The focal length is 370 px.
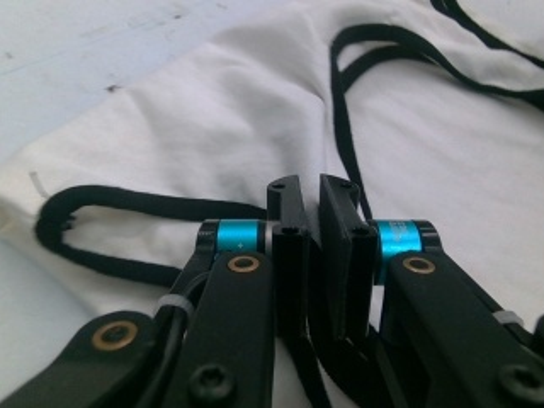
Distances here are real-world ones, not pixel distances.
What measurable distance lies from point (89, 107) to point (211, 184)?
0.263ft

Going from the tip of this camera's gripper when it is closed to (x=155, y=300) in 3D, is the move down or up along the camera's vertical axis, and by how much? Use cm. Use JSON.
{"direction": "down", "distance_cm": 2.8}

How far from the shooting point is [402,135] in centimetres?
19.5

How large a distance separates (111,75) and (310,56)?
10.4 centimetres

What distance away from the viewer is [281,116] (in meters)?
0.17

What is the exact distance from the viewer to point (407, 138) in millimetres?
194

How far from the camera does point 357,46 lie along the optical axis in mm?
226

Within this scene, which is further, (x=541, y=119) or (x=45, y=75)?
(x=541, y=119)

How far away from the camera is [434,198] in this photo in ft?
0.57

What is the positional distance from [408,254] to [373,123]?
0.14 meters

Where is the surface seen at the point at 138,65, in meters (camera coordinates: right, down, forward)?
(-0.072, -0.075, 0.200)

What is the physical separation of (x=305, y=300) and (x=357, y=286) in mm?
13

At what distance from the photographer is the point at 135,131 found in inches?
6.38

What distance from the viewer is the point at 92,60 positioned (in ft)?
0.65

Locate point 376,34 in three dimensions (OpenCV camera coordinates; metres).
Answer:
(0.065, -0.106, 0.229)

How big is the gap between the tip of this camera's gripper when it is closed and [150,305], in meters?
0.06

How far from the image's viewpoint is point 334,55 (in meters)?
0.21

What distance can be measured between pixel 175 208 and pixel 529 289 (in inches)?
5.93

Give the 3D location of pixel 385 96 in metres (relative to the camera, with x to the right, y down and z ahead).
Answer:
(0.065, -0.062, 0.210)

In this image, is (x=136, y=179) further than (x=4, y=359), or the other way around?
(x=136, y=179)

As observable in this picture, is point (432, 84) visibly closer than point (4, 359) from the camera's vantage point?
No

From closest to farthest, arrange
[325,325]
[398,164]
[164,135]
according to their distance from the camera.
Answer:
[325,325] < [164,135] < [398,164]

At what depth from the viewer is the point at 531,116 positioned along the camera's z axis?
0.22m

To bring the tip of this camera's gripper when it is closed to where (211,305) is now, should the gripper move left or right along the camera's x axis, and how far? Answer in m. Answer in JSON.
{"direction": "left", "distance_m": 0.021}

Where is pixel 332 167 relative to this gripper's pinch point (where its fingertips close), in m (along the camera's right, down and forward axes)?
(0.017, -0.019, 0.061)

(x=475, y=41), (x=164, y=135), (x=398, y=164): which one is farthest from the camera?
(x=475, y=41)
